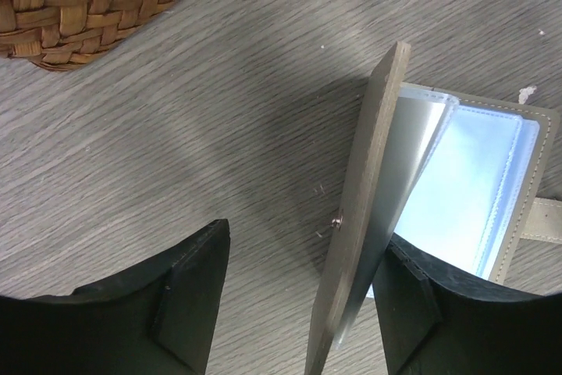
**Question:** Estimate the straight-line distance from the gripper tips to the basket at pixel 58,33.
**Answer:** 4.3 in.

